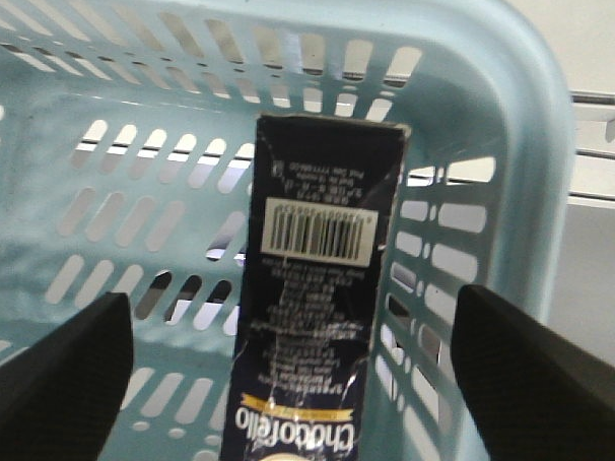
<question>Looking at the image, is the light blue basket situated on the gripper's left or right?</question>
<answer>left</answer>
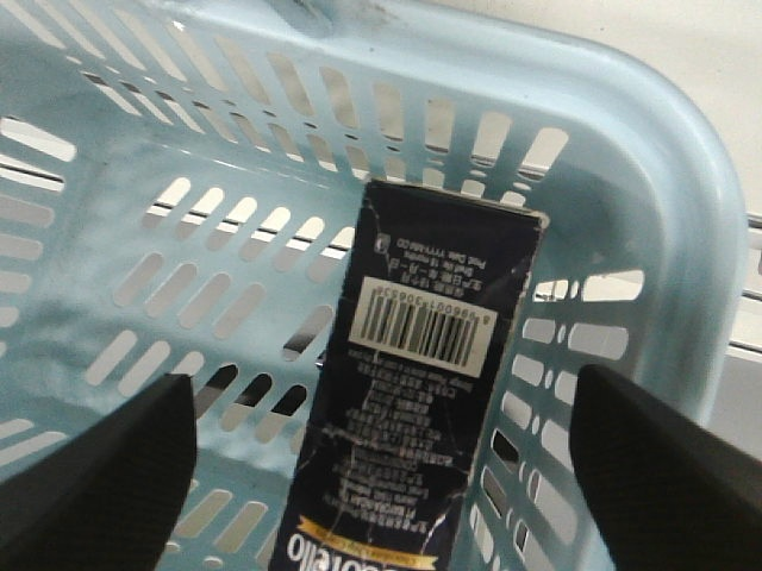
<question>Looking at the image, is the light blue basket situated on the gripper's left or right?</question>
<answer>left</answer>
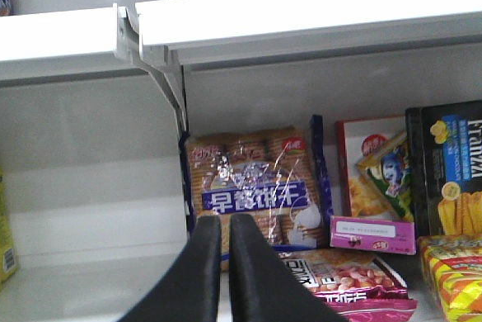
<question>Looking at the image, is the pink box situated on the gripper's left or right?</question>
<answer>right</answer>
